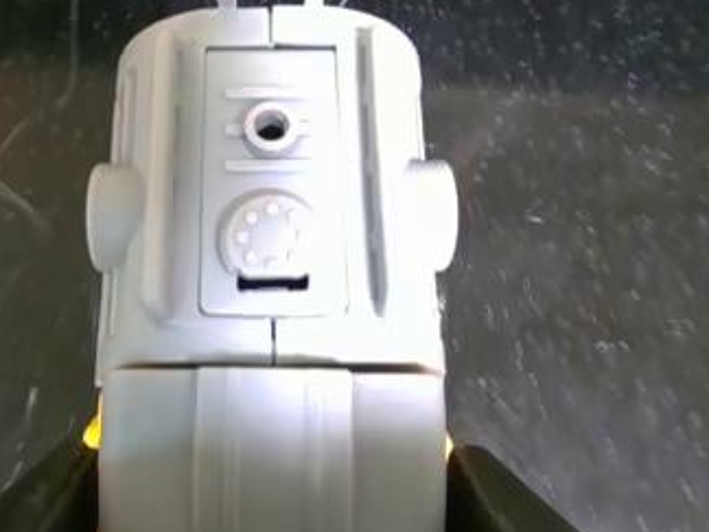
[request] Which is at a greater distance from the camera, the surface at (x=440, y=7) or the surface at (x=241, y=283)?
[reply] the surface at (x=440, y=7)
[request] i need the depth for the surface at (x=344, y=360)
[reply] 8.2 cm
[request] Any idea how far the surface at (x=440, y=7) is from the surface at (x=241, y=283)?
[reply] 15.3 cm
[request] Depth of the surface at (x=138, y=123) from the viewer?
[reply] 8.7 cm
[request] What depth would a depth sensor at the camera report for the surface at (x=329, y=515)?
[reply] 7.8 cm
